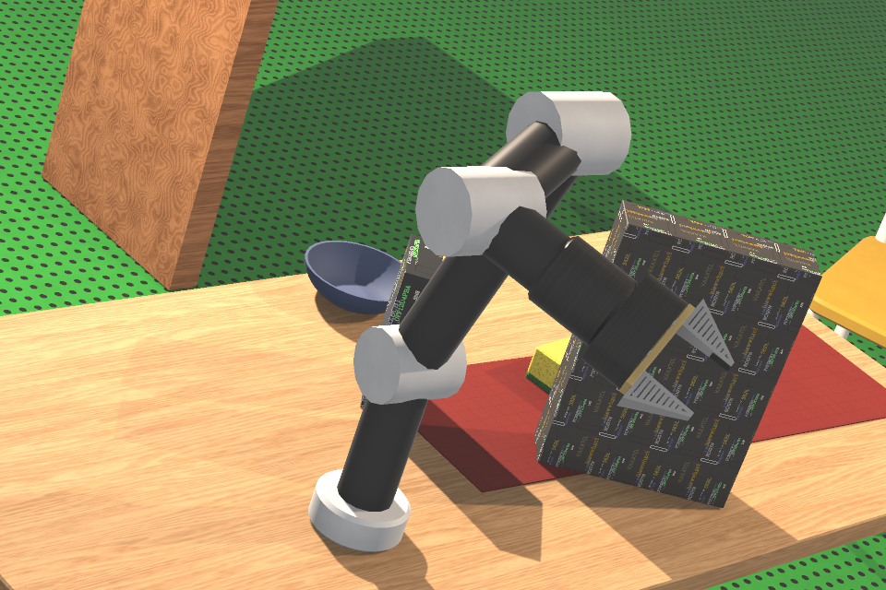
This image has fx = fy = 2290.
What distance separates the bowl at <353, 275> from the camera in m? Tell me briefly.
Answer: 2.58 m or so.
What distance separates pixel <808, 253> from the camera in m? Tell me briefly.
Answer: 2.30 m or so.
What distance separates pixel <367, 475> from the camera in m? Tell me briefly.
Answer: 2.09 m or so.
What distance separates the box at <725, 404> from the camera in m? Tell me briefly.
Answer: 2.32 m or so.
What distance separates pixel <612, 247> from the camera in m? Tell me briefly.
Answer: 2.26 m or so.
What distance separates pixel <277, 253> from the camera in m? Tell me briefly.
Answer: 4.60 m or so.
